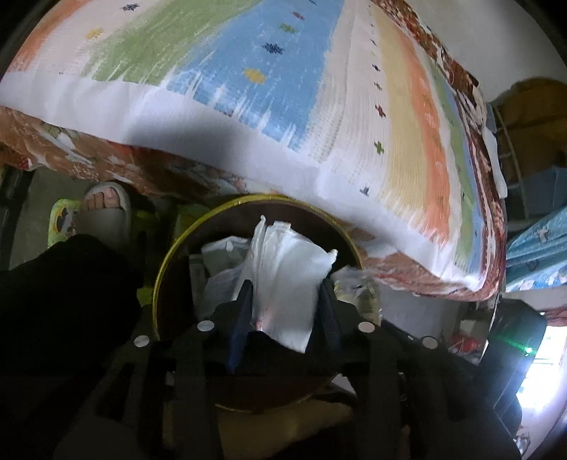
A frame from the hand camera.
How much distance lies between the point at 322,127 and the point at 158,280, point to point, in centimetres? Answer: 19.1 centimetres
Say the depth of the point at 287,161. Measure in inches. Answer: 6.8 inches
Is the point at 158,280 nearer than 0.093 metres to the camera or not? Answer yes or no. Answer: no
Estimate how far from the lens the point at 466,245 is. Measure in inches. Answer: 14.7 inches
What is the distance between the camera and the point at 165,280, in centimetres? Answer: 17.2 centimetres
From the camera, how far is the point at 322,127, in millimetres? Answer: 174 millimetres
